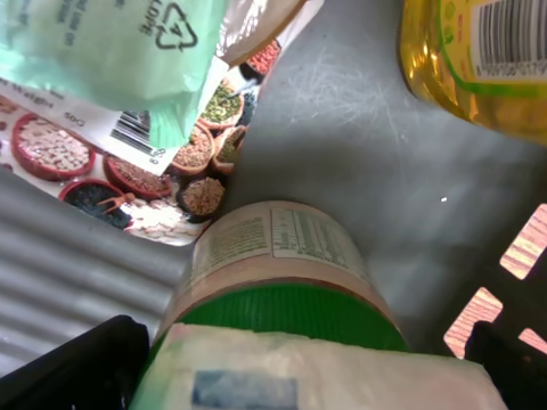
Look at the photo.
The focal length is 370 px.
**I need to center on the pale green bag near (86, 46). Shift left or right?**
Left.

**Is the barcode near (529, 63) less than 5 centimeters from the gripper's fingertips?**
No.

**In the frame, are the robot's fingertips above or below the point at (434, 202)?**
Below.

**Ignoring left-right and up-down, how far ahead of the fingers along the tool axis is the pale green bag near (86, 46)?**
1.1 centimeters.

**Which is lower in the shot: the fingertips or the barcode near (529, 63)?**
The fingertips.

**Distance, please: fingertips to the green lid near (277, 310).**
2.0 centimeters.

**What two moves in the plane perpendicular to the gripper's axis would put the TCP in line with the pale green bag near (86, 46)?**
Left by 4.3 centimeters, then up by 6.8 centimeters.

